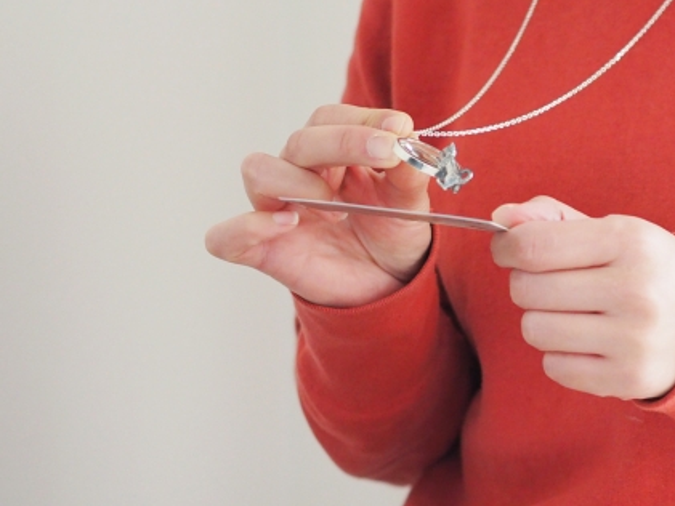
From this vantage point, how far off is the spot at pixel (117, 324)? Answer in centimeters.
140.8 centimeters
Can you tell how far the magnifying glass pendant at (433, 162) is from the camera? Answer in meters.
0.957 meters
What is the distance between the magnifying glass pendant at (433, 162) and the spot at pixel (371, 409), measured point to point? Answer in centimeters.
27.0 centimeters
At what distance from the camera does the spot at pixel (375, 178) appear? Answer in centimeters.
104.7 centimeters
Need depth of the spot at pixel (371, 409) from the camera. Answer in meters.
1.162 meters
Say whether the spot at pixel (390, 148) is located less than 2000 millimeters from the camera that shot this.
yep
